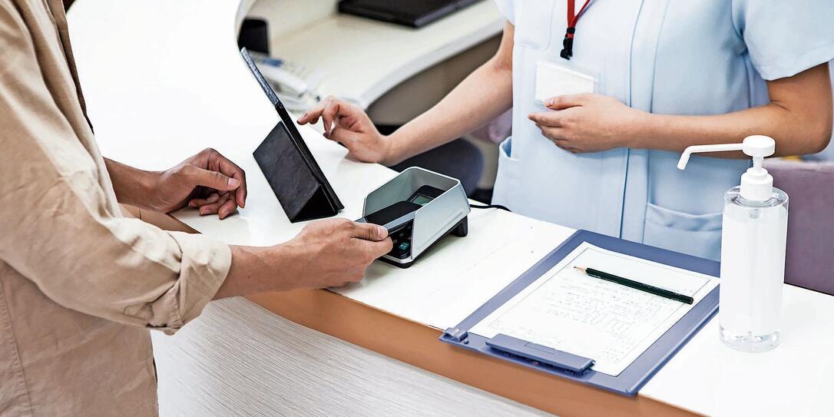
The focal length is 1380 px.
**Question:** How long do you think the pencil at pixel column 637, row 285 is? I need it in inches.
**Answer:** 6.2 in.

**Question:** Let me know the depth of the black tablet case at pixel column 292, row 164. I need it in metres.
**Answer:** 2.038 m.

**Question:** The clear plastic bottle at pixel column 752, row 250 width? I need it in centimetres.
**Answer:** 6.9 cm.

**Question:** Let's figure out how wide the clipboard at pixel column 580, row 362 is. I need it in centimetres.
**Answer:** 19.0 cm.

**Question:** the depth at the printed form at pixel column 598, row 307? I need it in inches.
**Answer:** 67.8 in.

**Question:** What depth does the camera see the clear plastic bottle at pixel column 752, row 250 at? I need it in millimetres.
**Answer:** 1543 mm.

